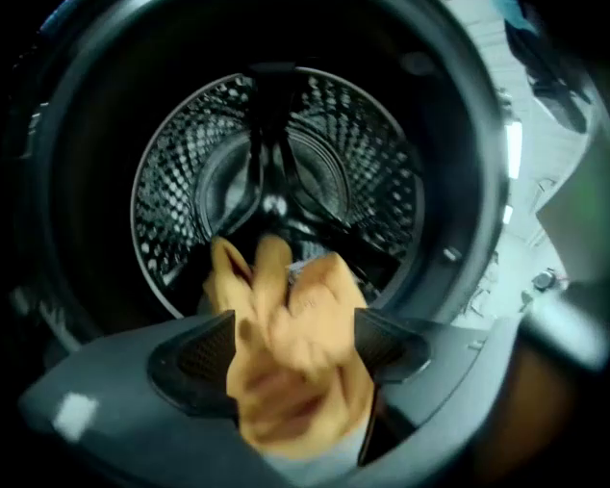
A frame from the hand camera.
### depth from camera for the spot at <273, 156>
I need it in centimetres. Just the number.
40.7

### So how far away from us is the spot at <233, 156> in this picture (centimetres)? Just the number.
36.9

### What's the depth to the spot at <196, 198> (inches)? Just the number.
14.4

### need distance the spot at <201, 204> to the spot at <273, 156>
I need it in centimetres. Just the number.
27.3

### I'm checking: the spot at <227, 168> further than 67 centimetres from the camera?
no

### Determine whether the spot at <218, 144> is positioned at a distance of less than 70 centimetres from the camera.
yes

